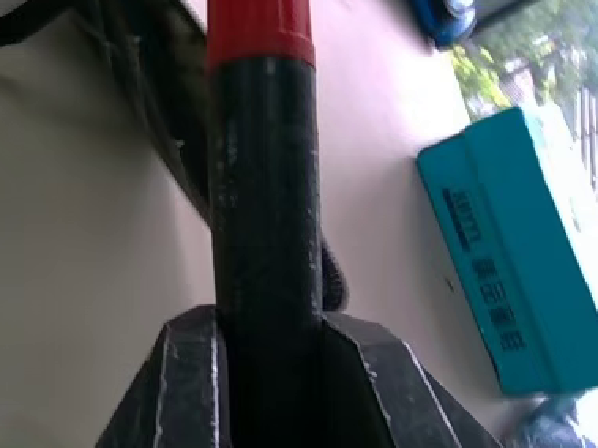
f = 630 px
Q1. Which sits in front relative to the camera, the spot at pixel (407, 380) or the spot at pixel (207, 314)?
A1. spot at pixel (407, 380)

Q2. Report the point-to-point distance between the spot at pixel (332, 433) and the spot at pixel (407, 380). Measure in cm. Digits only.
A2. 1.6

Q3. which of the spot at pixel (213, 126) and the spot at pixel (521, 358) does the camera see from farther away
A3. spot at pixel (521, 358)

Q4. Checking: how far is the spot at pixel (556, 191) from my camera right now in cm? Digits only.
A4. 46.8

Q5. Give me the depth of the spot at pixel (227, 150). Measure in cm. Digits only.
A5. 9.4

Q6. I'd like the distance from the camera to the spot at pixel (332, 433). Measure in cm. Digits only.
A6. 8.2

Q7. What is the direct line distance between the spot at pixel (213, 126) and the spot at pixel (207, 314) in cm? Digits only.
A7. 2.9

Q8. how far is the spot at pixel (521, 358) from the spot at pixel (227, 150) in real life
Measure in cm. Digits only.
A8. 42.6

